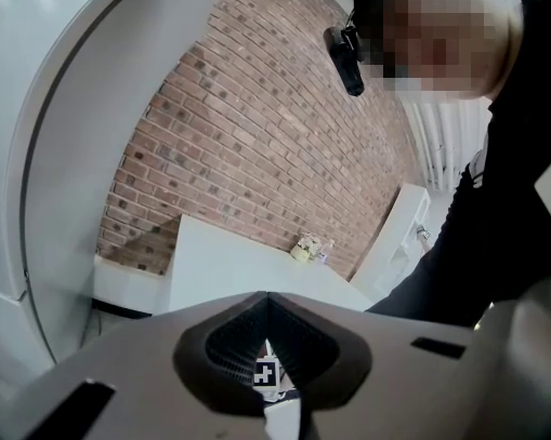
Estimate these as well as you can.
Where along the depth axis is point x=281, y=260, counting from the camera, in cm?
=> Roughly 91.6 cm.
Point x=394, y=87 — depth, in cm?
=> Looks like 114.0 cm.
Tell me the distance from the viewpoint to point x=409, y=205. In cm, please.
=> That's 152.0 cm.
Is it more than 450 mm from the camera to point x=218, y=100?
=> Yes.
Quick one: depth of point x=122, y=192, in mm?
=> It's 544 mm away.
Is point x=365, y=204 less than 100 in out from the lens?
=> Yes.
